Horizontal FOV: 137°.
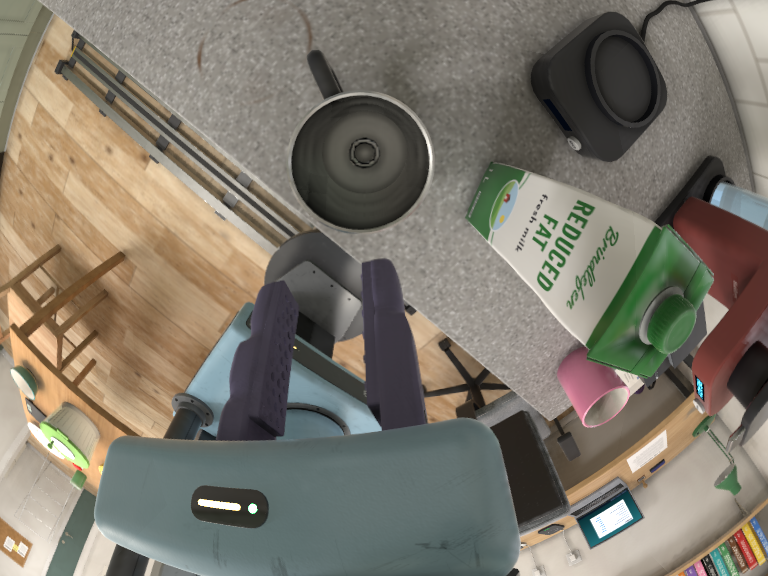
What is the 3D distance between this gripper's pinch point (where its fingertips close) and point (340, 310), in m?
1.006

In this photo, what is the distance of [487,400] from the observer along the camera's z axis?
1.742 meters

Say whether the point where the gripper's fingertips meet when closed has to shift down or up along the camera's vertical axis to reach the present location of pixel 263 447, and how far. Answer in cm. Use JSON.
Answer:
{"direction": "down", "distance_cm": 3.6}

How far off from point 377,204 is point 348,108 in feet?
0.266

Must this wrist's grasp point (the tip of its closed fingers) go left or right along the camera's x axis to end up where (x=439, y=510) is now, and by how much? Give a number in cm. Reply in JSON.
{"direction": "right", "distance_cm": 1.6}

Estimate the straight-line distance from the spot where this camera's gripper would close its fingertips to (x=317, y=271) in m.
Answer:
0.946

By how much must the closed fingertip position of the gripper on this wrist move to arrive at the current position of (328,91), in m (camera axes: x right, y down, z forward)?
(-0.027, -0.116, 0.050)

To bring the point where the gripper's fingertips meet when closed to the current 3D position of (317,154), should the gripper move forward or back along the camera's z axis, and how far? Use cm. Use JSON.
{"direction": "forward", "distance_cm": 13.9}

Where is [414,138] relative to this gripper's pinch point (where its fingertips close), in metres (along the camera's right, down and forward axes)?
(0.029, -0.104, 0.096)

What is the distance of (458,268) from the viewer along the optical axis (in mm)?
343

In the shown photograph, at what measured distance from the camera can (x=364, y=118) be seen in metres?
0.266

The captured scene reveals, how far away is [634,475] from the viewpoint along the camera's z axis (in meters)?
1.068

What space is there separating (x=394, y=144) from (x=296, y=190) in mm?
137

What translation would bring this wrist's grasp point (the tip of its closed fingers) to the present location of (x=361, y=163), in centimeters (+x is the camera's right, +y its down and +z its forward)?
(-1.3, -11.1, 16.1)

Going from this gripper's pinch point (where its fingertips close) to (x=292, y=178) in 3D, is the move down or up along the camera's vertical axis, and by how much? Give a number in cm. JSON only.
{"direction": "up", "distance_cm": 6.2}

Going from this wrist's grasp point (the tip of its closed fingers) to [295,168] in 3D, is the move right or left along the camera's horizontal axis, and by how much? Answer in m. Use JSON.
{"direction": "left", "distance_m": 0.048}

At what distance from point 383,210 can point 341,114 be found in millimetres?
97

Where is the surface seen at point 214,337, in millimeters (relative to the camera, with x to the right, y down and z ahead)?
(-864, 252, 1472)

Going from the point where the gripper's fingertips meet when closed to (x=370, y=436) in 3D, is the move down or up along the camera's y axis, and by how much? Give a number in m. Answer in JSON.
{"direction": "down", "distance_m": 0.031}

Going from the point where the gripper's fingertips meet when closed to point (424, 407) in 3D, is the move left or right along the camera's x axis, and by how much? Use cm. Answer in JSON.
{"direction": "right", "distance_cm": 1.7}
